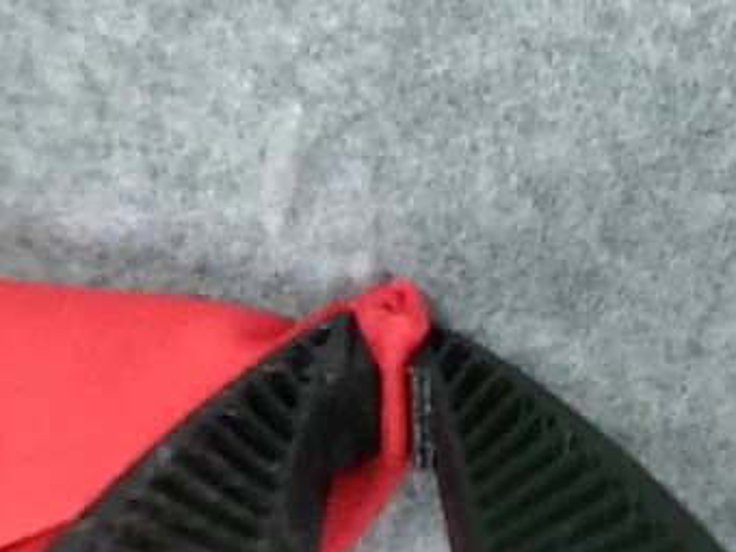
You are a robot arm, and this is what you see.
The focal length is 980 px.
Measured point to point, point (40, 148) and the red shirt @ (392, 301) are 46 millimetres apart.
Point (40, 148) has a depth from the camera of 121 millimetres.
The distance between the camera and point (631, 148) comes out to 121 millimetres.
Of point (544, 369) and point (555, 414), the one sitting further away is point (544, 369).
Relative to the camera, the red shirt @ (392, 301) sits at a depth of 121 millimetres.
